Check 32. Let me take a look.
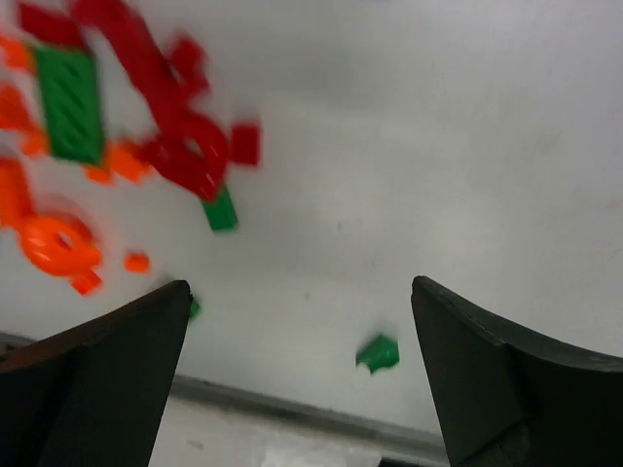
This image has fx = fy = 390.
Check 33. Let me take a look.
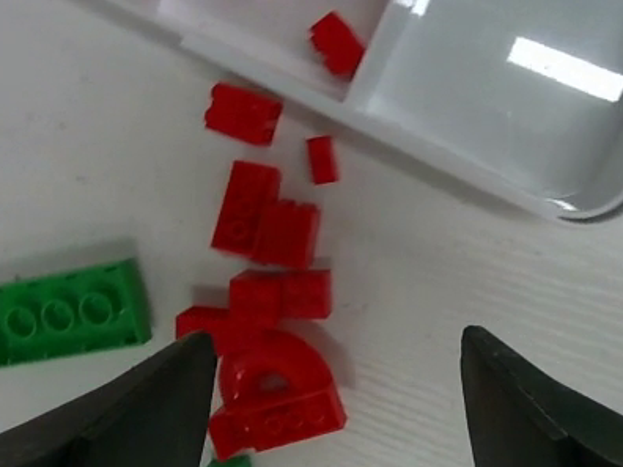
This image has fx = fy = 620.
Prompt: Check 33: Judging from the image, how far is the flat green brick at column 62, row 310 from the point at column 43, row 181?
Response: 4.9 cm

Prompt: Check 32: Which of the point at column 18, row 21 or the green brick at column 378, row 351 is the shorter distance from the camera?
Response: the point at column 18, row 21

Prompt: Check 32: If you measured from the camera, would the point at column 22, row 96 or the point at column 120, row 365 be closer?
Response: the point at column 120, row 365

